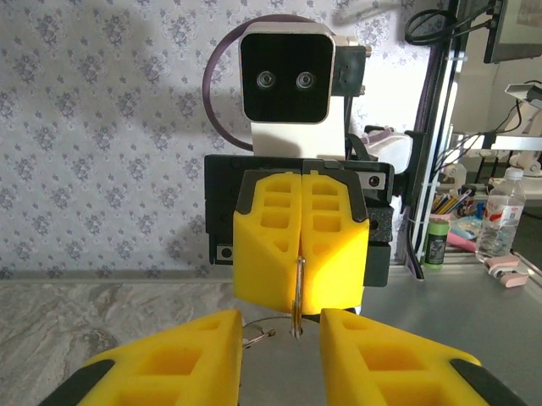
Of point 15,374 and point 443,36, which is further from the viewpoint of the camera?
point 15,374

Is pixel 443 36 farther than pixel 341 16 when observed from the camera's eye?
No

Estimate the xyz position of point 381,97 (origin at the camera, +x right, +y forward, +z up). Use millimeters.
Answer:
(208, 648, 208)

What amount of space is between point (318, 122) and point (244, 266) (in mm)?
83

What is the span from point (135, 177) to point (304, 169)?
2.052 feet

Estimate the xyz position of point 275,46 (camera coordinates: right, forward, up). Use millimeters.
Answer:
(0, 144, 69)

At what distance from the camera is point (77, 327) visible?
0.583m

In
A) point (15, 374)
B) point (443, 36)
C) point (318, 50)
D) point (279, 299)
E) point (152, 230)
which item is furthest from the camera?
point (152, 230)

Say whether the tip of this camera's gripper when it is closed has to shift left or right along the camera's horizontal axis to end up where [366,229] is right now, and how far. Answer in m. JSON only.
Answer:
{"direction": "right", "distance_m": 0.031}

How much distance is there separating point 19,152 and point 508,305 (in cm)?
102.6

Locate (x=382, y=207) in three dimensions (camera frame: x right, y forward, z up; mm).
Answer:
(57, 177, -2)

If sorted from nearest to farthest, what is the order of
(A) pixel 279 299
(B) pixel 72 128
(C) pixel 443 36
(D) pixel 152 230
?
(A) pixel 279 299, (C) pixel 443 36, (B) pixel 72 128, (D) pixel 152 230

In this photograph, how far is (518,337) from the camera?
57.4 centimetres

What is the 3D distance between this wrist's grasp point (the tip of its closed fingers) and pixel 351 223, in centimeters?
4.6

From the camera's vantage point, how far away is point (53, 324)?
58.9 cm

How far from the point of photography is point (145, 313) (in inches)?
24.36

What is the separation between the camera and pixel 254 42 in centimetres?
14.3

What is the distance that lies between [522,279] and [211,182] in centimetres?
78.8

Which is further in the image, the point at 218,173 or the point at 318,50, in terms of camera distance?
the point at 218,173

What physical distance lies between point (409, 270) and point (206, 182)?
2.278 feet

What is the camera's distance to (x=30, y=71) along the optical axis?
2.003 feet

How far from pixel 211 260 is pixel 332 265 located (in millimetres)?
106

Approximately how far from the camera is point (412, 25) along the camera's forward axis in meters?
0.581

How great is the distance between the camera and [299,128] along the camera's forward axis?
0.179m

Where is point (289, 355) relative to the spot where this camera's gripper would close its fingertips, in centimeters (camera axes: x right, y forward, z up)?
(2.1, 44.2, -21.1)

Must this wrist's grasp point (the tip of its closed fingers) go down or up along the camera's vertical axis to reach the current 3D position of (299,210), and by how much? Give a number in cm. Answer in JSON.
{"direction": "up", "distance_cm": 3.3}

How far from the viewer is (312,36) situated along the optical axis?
0.141 metres
